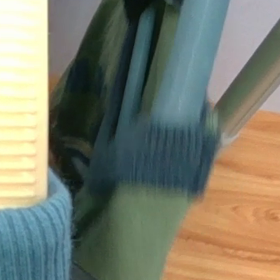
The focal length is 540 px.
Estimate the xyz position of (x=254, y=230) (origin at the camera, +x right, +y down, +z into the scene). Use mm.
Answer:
(123, 104, 666)

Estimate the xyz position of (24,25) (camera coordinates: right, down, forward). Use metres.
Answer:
(-0.020, -0.020, 0.091)

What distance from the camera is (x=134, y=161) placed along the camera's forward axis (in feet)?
0.425

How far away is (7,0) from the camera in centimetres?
9.2

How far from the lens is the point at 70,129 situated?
1.477 feet

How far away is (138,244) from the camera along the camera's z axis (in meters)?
0.133

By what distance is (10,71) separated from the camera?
8.8 cm

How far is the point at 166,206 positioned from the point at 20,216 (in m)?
0.058

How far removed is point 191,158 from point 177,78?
19 mm

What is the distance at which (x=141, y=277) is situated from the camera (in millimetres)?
136

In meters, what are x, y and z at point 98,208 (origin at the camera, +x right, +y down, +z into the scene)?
(-0.011, 0.017, 0.136)

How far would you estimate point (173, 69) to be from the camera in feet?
0.441

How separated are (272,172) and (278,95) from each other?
0.098m

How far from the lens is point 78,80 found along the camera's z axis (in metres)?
0.439

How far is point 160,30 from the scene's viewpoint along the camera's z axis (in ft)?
0.766
